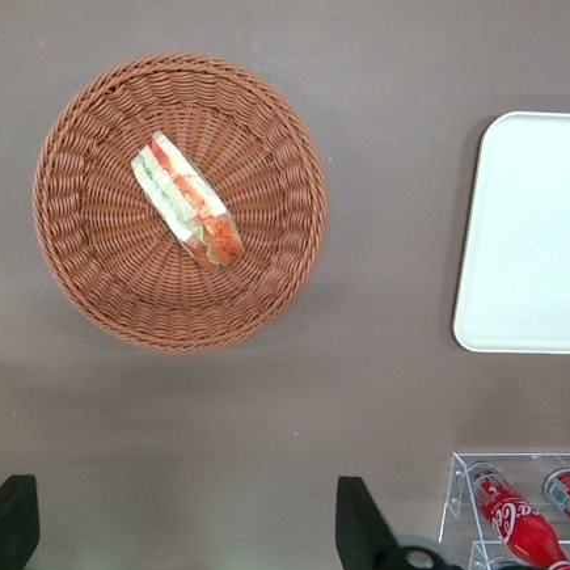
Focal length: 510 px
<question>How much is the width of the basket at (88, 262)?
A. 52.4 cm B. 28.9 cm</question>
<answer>B. 28.9 cm</answer>
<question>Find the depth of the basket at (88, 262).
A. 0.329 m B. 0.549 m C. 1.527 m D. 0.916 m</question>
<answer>B. 0.549 m</answer>
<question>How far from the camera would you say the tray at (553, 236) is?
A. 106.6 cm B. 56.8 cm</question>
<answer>B. 56.8 cm</answer>
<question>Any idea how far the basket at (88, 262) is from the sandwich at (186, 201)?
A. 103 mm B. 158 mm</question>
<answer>B. 158 mm</answer>
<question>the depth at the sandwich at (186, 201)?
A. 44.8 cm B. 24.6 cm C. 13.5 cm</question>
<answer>A. 44.8 cm</answer>
